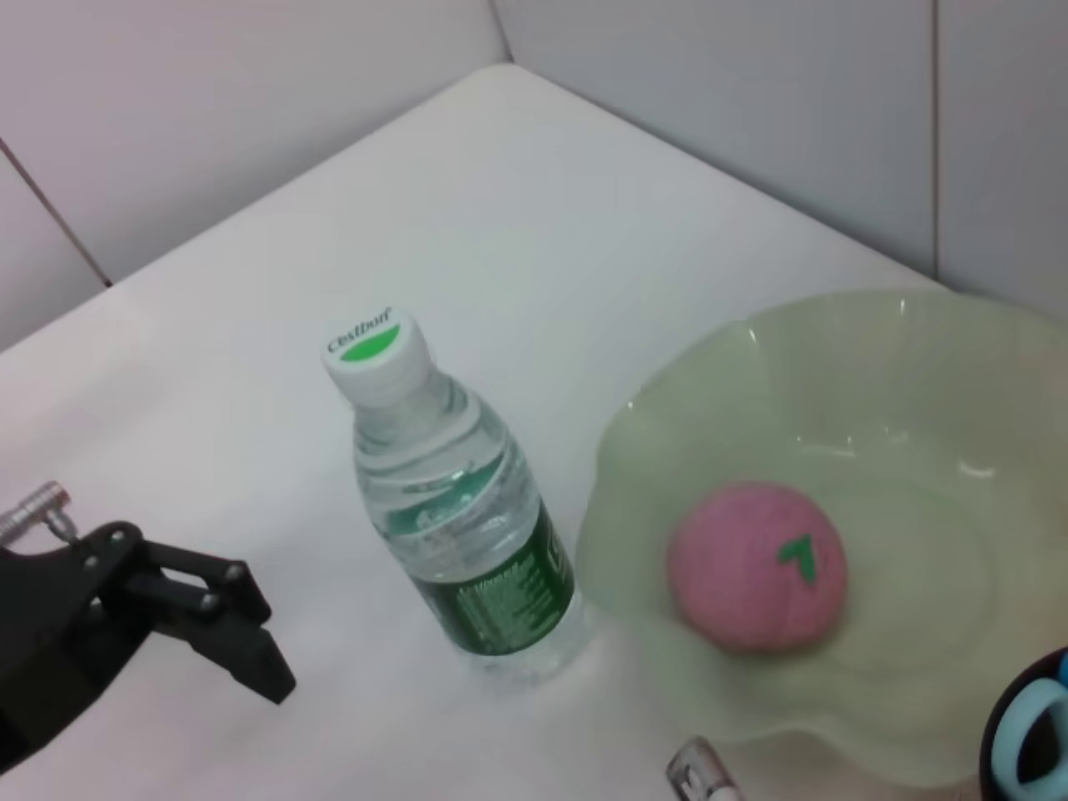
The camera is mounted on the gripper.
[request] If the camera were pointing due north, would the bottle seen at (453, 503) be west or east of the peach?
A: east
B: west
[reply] B
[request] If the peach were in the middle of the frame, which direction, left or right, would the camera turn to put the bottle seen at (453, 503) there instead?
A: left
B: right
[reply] A
